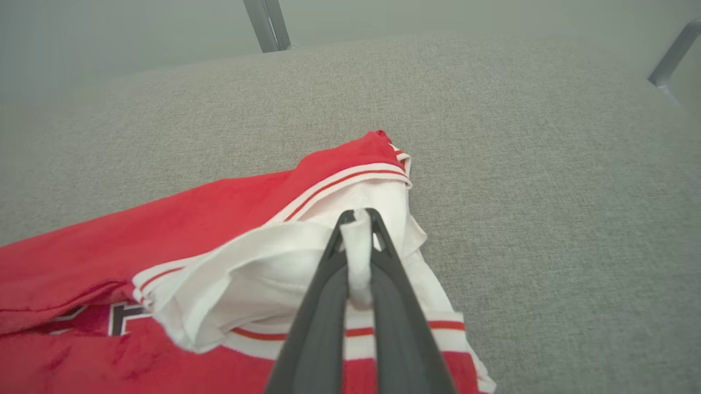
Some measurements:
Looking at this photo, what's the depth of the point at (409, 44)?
approx. 32.1 centimetres

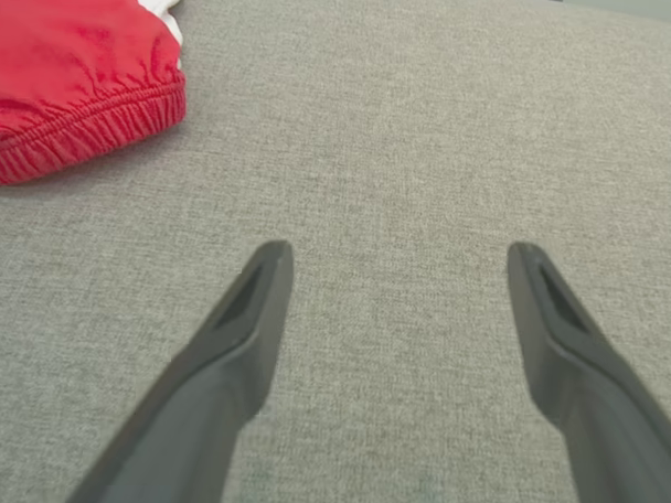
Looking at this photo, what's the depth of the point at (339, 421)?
approx. 15.9 centimetres

